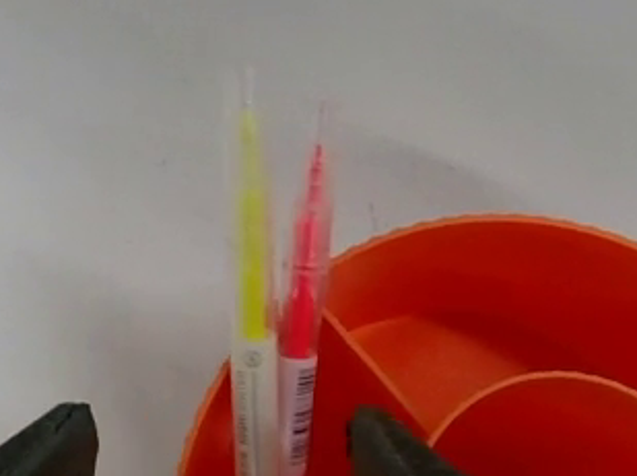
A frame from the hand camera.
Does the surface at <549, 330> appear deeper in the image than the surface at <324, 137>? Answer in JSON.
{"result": false}
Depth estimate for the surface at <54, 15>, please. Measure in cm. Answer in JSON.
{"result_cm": 31.5}
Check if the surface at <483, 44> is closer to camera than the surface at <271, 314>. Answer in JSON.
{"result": false}
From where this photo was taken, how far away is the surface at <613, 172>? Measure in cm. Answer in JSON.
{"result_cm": 30.6}
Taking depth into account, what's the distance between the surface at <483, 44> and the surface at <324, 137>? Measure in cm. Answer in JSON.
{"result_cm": 7.3}
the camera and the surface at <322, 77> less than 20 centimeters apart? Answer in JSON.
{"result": false}
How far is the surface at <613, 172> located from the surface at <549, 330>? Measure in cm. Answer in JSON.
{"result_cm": 12.4}
